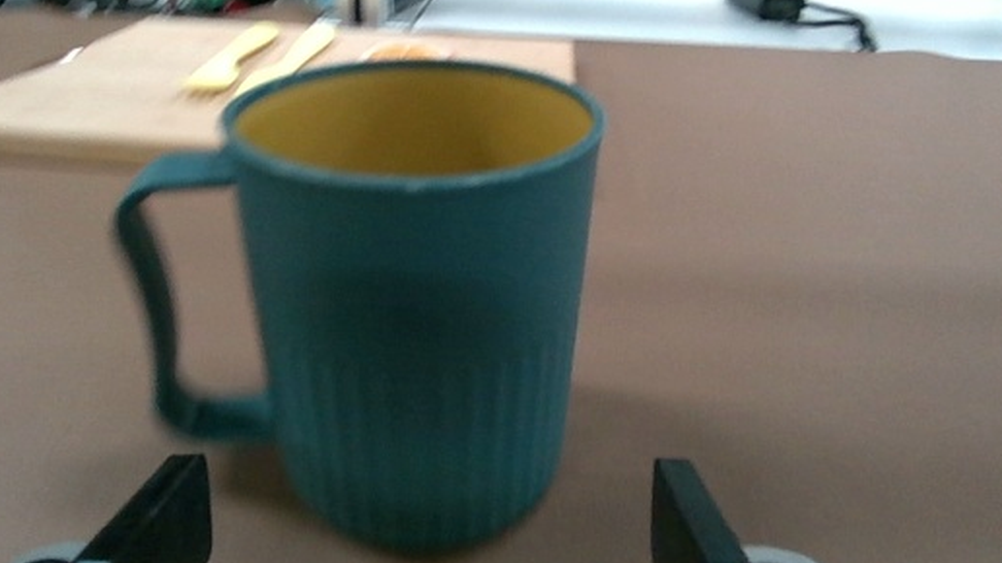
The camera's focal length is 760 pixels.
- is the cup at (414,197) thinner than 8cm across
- No.
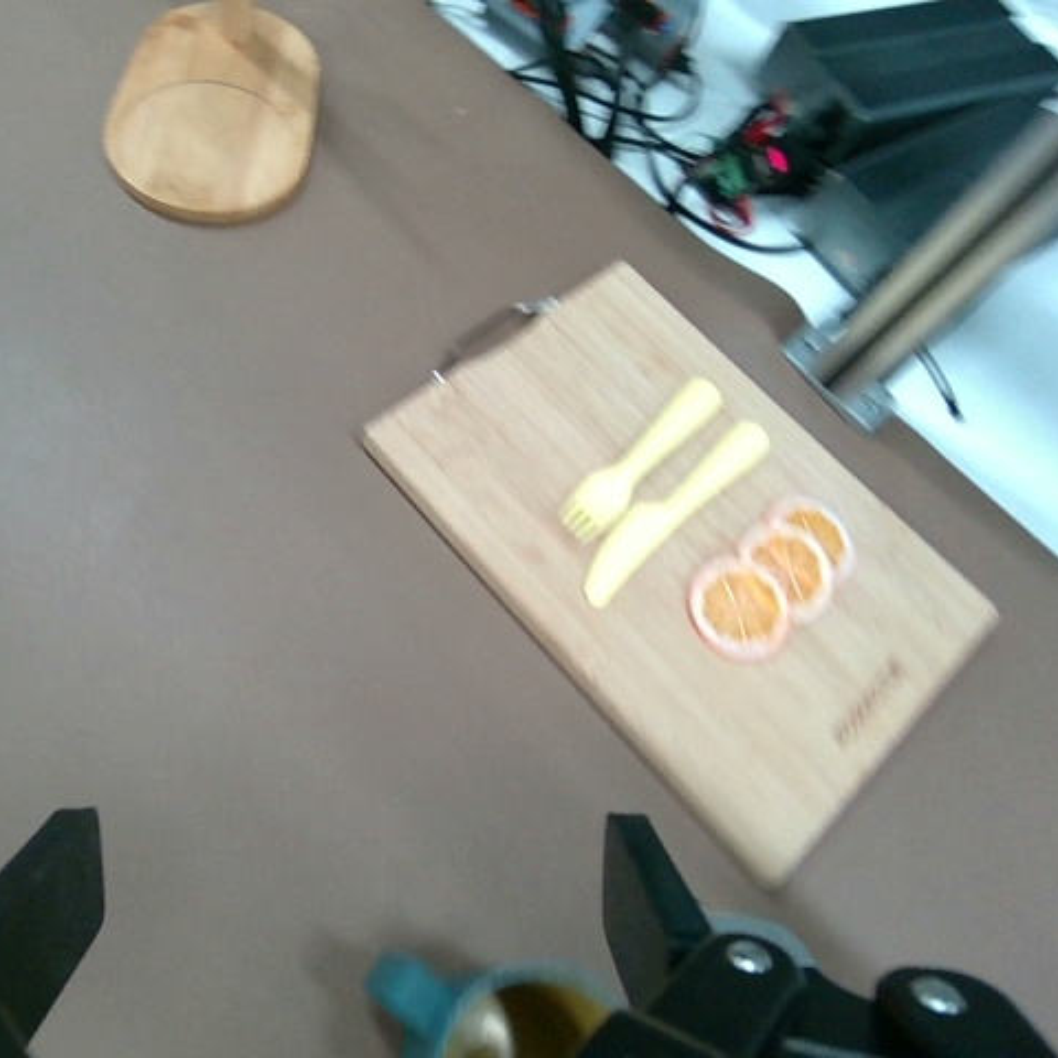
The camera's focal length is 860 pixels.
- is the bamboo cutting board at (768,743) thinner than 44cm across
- Yes.
